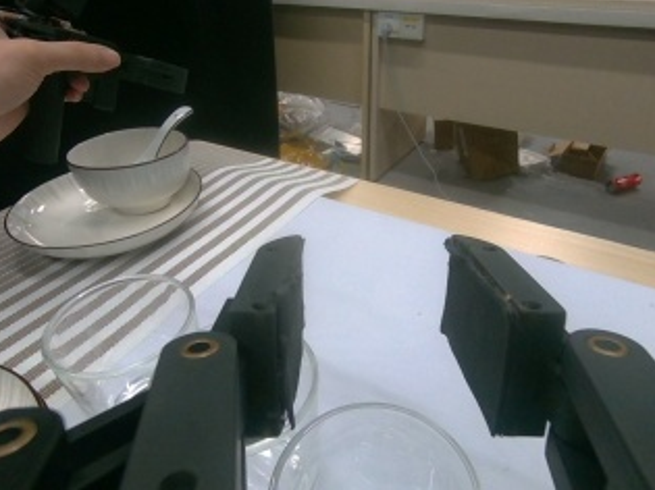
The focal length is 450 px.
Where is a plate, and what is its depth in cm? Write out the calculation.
Pixel: (61, 225)
Edge pixels: (6, 218), (189, 212)
Span in the image = √((189 − 6)² + (218 − 212)²) = 183 px
Physical span ≈ 17.4 cm
Distance = focal length × physical span / span in the image = 450 × 17.4 / 183 = 42.8 cm
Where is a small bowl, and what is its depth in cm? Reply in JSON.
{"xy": [134, 185], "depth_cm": 41.9}
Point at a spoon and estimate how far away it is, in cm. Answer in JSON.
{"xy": [177, 117], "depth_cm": 49.8}
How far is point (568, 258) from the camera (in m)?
0.43
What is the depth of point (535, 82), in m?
1.47
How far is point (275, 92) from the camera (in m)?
1.54
